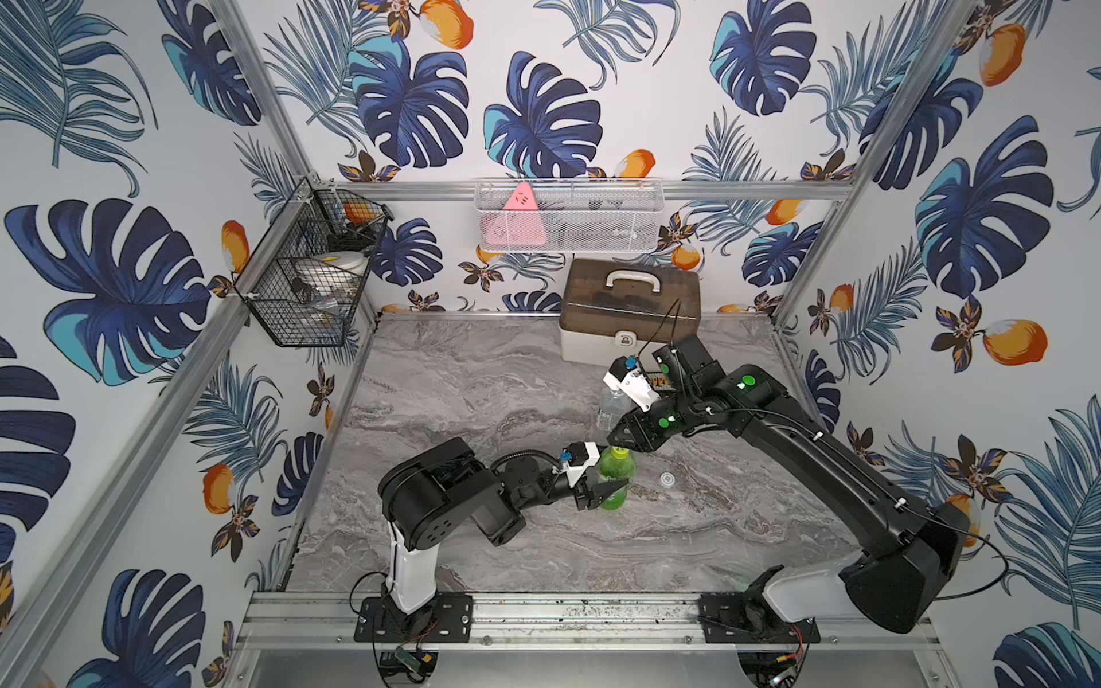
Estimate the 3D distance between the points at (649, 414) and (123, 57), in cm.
85.0
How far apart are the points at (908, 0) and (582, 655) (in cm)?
122.9
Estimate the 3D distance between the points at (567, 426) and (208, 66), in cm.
92.4
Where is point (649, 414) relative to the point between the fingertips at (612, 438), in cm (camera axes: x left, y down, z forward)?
-4.5, -5.3, -8.6
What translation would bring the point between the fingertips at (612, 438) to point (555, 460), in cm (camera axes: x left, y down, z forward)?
9.8, 2.6, -4.5
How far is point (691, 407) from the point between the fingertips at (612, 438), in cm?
20.8
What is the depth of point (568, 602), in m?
0.790
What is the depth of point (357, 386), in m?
1.118
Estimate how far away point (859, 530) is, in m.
0.494
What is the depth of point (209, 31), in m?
0.693
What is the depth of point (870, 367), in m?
0.915
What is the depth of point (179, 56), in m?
0.636
